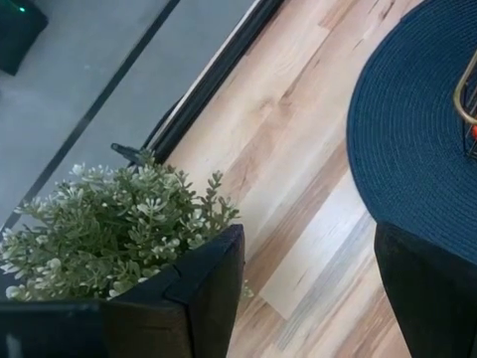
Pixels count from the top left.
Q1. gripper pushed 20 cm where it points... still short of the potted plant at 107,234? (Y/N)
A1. N

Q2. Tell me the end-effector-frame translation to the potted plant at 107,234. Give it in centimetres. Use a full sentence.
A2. It's 13.4 cm to the left, 5.8 cm down and 10.7 cm forward.

